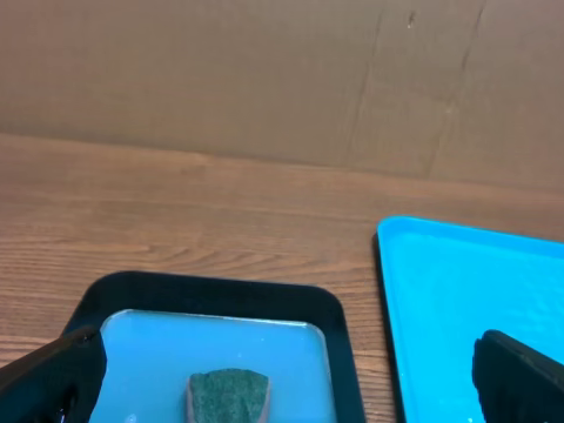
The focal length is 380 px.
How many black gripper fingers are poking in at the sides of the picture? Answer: Two black gripper fingers are visible, one on each side.
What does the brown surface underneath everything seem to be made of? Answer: Wood, or something with a wood-grain look.
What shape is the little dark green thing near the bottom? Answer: It looks roughly like a cube or a squarish block.
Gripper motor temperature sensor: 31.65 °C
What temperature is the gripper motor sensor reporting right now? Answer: The gripper motor temperature sensor reads 31.65 °C.
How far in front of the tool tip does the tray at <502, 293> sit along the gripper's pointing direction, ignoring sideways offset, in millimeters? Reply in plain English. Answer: 246 millimeters in the pointing direction.
